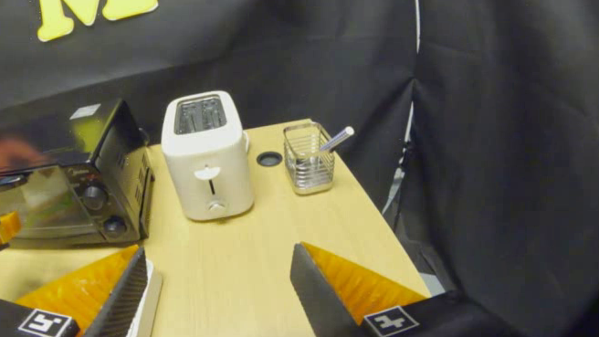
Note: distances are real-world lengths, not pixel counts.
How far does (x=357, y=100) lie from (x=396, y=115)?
0.16m

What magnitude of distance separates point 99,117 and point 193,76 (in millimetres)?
312

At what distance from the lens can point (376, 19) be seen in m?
0.68

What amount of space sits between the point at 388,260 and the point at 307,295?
0.31 metres

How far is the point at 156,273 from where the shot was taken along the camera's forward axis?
1.136ft

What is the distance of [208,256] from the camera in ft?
1.32

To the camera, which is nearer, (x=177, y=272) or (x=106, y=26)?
(x=177, y=272)

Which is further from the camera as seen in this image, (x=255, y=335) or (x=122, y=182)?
(x=122, y=182)

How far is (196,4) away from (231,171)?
47.2 cm

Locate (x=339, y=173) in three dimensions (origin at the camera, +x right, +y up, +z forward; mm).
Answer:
(77, -11, 558)

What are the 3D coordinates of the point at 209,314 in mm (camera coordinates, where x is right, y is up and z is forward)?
(-97, -218, 321)

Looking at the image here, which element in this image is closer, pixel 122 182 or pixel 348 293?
pixel 348 293

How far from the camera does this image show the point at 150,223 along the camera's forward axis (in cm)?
45.0

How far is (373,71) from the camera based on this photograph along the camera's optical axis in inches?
30.09

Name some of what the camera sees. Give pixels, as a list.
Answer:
- wire mesh holder (308, 158)

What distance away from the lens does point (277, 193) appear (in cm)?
52.1

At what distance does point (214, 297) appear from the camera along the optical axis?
344mm

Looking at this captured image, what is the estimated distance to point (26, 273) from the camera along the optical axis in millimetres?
309
